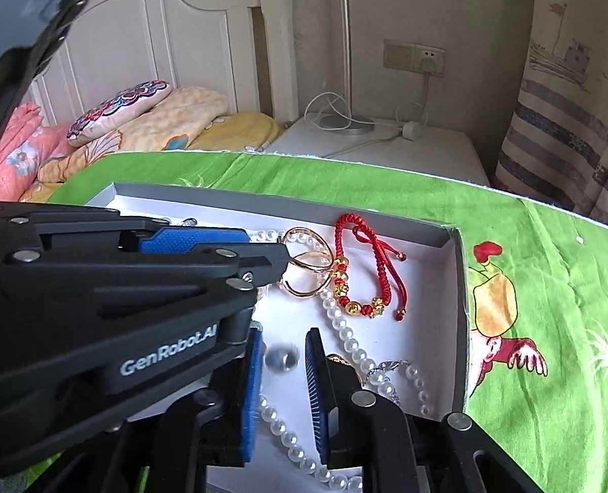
1. What distance is the spot at (150, 447) from the camera at?
Around 5.8 centimeters.
2. What distance is the spot at (88, 96) from the camera at?
Around 105.6 centimeters.
3. What distance is the spot at (330, 63) from the camera at?
Around 81.3 centimeters.
4. What distance is the spot at (308, 285) from the camera at?
Around 18.3 centimeters.
5. What distance is the spot at (495, 383) from the camera at?
Around 13.1 centimeters.
6. What distance is the spot at (416, 354) from the camera at?
Around 14.5 centimeters.
7. camera to the spot at (464, 185) distance pls
Around 27.9 centimeters.
